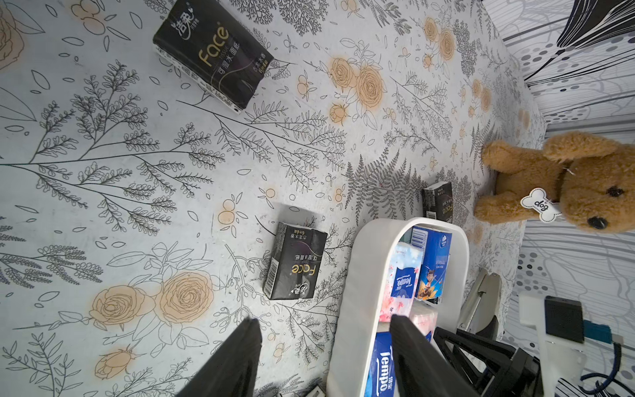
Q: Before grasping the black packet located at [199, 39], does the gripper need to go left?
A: Yes
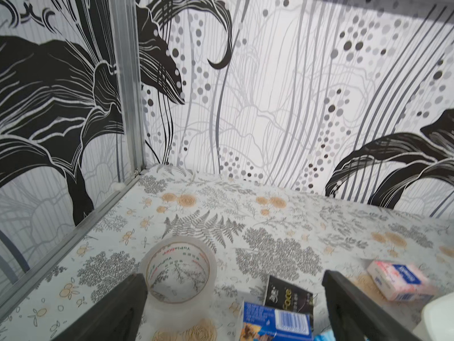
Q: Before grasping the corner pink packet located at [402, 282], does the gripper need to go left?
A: No
